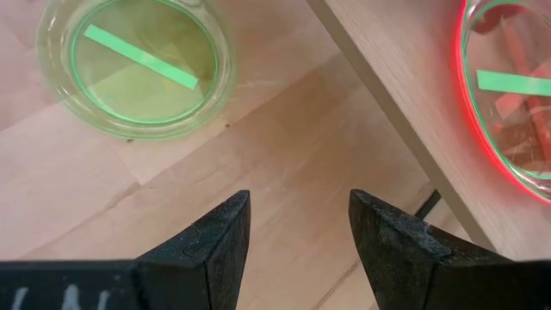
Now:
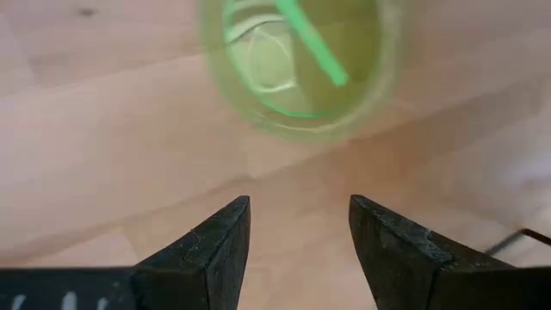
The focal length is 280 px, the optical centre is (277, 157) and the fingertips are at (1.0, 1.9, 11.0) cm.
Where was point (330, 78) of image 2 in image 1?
[182, 85]
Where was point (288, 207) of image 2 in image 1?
[189, 200]
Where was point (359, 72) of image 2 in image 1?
[208, 73]
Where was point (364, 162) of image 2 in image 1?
[249, 139]
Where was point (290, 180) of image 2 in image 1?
[180, 175]
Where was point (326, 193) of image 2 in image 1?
[222, 175]
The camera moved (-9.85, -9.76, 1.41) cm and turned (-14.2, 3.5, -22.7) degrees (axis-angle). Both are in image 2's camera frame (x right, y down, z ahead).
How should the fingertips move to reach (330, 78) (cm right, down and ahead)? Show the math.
In image 1: (182, 85)
Lens distortion: small
With the camera's turn undone = (182, 85) rotated by (14.2, -3.5, 22.7) degrees = (205, -38)
Shift in x = 205 − 330 = -125 px
Pixels from centre = 205 − 277 = -72 px
Depth = (focal length × move right − pixels from centre × move ahead) ÷ shift = (280 × (-9.85) − (-72) × 1.41) ÷ (-125) = (-2758 − (-101.52)) ÷ (-125) = -2656.48 ÷ (-125) = 21.3 cm
Right of the camera = (x − centre x) × depth ÷ focal length = (330 − 277) × 21.3 ÷ 280 = 4.0 cm
Down from the camera = (y − centre y) × depth ÷ focal length = (78 − 157) × 21.3 ÷ 280 = -6.0 cm
From the fingertips = (right, down, depth) − fingertips = (4.0, -6.0, 21.3) − (1.0, 1.9, 11.0) = (3.0, -7.9, 10.3) cm
Would the fingertips close on that exact spot? no
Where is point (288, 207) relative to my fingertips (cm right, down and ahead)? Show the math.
In image 1: (189, 200)
Lens distortion: small
With the camera's turn undone = (189, 200) rotated by (14.2, -3.5, 22.7) degrees = (173, 90)
Shift in y = 90 − 207 = -117 px
Pixels from centre = 90 − 157 = -67 px
Depth = (focal length × move down − pixels from centre × move ahead) ÷ shift = (280 × (-9.76) − (-67) × 1.41) ÷ (-117) = (-2732.8 − (-94.47)) ÷ (-117) = -2638.33 ÷ (-117) = 22.5 cm
Right of the camera = (x − centre x) × depth ÷ focal length = (288 − 277) × 22.5 ÷ 280 = 0.9 cm
Down from the camera = (y − centre y) × depth ÷ focal length = (207 − 157) × 22.5 ÷ 280 = 4.0 cm
From the fingertips = (right, down, depth) − fingertips = (0.9, 4.0, 22.5) − (1.0, 1.9, 11.0) = (-0.1, 2.1, 11.5) cm
Would the fingertips close on that exact spot? no
